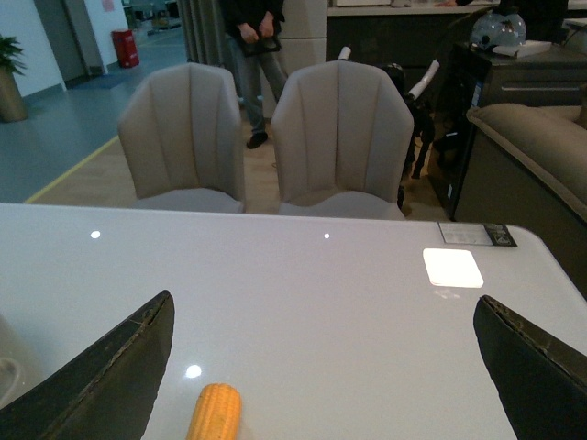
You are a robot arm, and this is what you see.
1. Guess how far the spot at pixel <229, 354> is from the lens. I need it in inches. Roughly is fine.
20 inches
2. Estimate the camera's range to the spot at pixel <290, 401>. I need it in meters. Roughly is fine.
0.44 meters
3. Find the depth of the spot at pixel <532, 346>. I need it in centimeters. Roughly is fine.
8 centimeters
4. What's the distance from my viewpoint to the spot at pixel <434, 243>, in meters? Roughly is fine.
0.72 meters
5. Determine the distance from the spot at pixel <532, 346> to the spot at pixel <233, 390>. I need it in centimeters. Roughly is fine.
38 centimeters
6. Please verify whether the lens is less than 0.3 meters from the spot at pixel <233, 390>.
no
